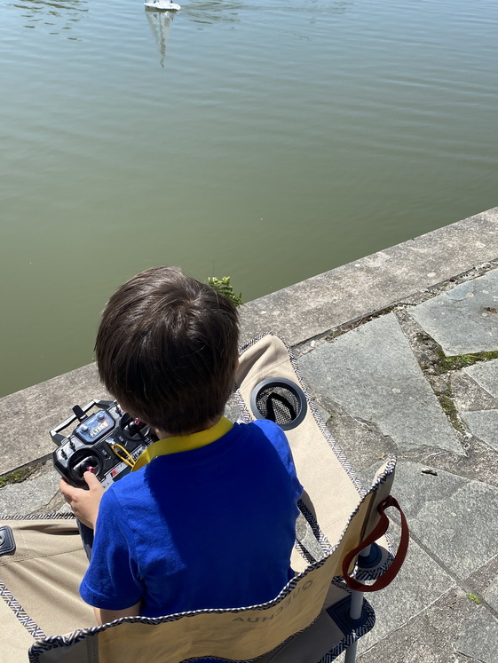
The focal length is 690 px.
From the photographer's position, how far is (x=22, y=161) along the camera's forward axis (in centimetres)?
692

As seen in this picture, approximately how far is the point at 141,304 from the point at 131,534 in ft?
1.23

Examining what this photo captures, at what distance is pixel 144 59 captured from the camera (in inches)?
393

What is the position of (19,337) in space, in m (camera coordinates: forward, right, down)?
(4.62, -1.55, 0.04)

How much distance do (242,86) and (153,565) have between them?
855cm

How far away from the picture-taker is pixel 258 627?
3.73 ft

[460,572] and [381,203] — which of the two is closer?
[460,572]

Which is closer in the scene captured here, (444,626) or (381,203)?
(444,626)

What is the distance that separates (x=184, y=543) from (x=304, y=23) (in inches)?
480

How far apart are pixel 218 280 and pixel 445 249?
1.39 m

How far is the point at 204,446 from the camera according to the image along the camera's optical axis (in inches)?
46.7

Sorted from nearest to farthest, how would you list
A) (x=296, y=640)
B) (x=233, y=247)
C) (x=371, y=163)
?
(x=296, y=640), (x=233, y=247), (x=371, y=163)

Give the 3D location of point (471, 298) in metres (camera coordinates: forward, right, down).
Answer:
(3.39, 1.10, -0.16)

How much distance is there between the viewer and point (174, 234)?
5.79 m

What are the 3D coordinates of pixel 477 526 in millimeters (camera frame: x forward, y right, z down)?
(2226, 722, 615)

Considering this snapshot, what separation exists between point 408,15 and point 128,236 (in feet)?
29.7

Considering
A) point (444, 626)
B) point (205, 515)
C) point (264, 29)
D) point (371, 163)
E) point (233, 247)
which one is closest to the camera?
point (205, 515)

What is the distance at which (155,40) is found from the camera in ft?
35.6

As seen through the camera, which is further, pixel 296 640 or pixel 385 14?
pixel 385 14

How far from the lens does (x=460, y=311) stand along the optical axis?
3296mm

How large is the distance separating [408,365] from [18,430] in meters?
1.60

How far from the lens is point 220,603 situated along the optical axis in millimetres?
1201

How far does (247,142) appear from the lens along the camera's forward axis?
7415 millimetres
